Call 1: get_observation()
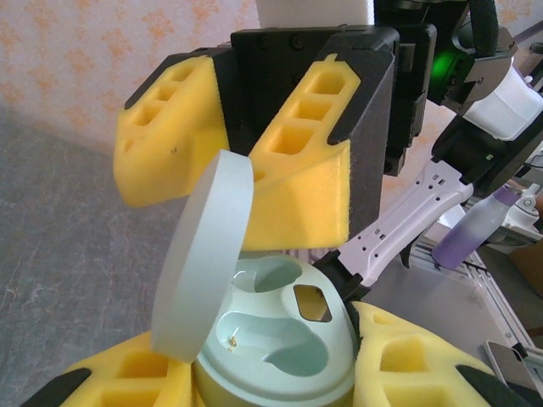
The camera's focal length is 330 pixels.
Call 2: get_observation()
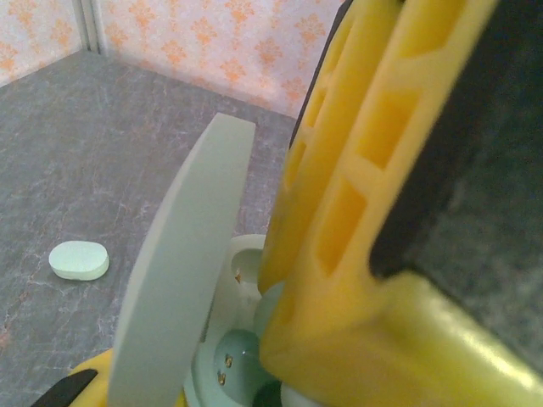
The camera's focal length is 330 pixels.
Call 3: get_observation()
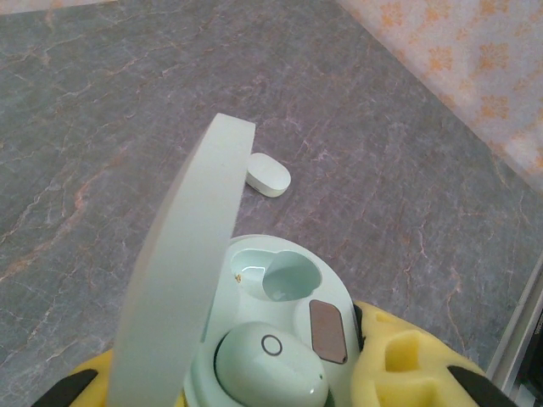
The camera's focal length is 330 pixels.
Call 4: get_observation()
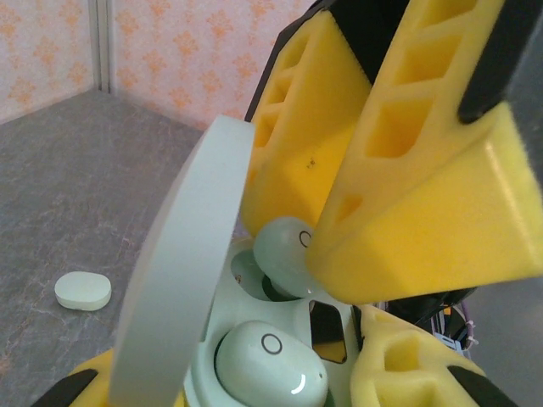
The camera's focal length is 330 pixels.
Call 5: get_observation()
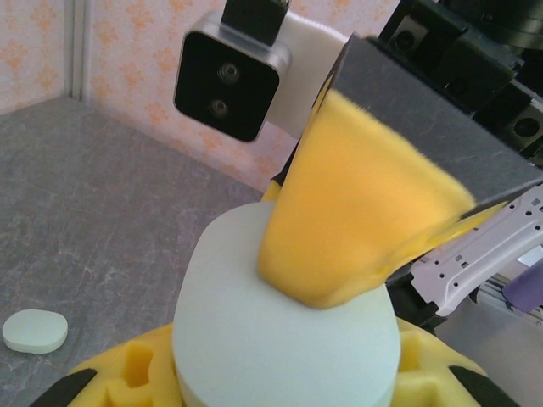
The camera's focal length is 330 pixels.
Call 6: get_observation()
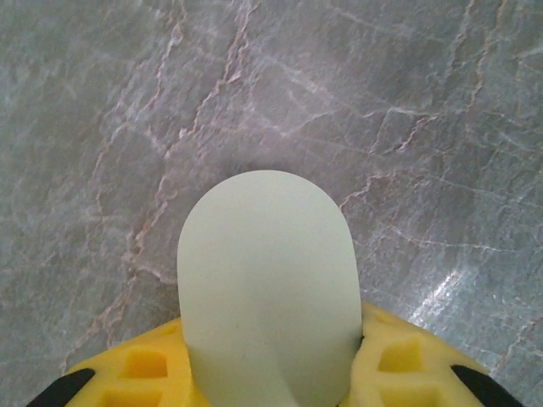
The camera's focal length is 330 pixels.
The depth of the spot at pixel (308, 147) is 9.8 cm.
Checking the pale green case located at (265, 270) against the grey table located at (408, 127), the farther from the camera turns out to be the grey table.
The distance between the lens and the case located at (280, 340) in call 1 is 7.9 cm.
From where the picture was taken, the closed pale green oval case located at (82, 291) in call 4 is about 38.0 cm away.
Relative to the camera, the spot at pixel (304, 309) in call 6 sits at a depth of 7.3 cm.
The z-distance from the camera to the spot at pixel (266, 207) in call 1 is 8.6 cm.
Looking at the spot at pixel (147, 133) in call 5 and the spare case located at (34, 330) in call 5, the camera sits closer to the spare case located at (34, 330) in call 5.
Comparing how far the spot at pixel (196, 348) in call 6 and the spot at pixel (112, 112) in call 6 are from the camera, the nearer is the spot at pixel (196, 348) in call 6.
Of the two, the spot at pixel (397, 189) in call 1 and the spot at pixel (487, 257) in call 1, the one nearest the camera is the spot at pixel (397, 189) in call 1.
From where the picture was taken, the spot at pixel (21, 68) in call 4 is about 61.9 cm away.
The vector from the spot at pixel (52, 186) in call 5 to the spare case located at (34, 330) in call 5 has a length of 26.7 cm.
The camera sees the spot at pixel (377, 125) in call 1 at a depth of 9.5 cm.
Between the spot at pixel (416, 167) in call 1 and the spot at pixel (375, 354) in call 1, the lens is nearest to the spot at pixel (375, 354) in call 1.
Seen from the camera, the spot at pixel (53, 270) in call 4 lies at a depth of 41.7 cm.
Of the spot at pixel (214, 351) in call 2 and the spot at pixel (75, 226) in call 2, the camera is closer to the spot at pixel (214, 351) in call 2.
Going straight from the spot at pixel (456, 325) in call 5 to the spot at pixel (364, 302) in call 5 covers 71.5 cm.
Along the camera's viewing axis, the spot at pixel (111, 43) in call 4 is 76.1 cm out.
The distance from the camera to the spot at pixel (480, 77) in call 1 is 21.3 cm.
